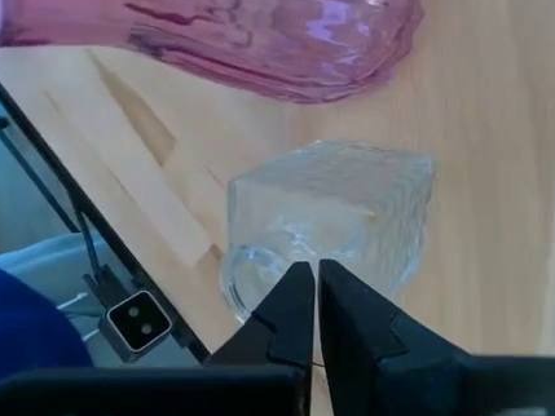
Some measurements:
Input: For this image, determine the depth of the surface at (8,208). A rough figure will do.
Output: 246 cm
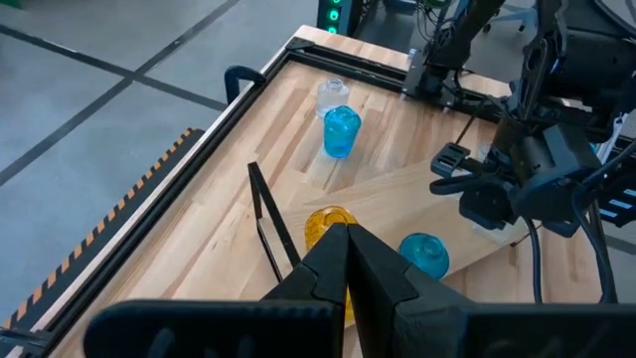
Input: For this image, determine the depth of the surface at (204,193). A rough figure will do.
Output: 57 cm
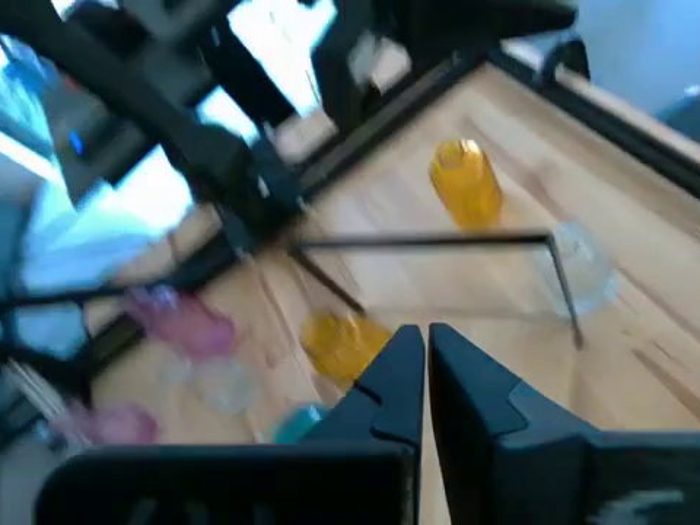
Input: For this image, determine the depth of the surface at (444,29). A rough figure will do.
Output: 23 cm
